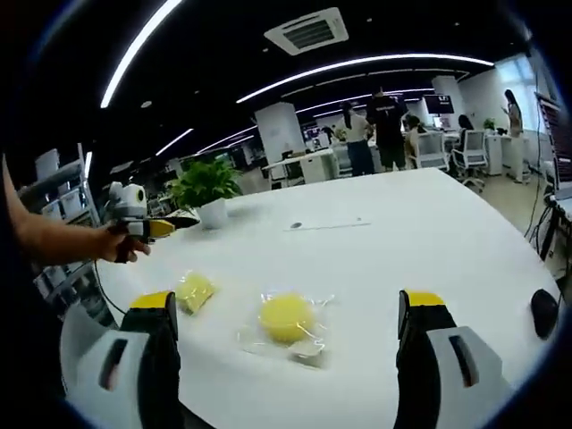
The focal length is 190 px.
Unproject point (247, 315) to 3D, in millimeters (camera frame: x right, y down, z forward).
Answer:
(-77, 196, 313)

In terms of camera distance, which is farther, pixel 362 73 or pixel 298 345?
pixel 362 73

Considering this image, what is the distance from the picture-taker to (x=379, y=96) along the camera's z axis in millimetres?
1851

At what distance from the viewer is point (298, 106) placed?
5.238 meters

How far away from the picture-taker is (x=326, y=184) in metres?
1.046

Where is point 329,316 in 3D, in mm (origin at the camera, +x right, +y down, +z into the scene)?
(67, 170, 267)

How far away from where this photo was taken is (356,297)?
0.289 metres

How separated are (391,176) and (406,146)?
1.721 m

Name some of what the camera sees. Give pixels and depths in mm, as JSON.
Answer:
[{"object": "white bench", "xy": [420, 233], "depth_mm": 381}]

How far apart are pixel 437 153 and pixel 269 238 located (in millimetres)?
2456

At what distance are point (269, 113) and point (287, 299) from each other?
5.521 m

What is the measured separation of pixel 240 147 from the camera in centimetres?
533.9

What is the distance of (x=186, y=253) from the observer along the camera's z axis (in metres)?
0.662

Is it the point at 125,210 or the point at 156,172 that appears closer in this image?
the point at 125,210

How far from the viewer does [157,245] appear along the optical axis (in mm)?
853

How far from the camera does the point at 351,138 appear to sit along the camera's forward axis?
241.9cm

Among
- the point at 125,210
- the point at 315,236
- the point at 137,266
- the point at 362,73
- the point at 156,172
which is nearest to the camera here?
the point at 125,210

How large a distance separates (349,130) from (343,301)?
8.443 ft
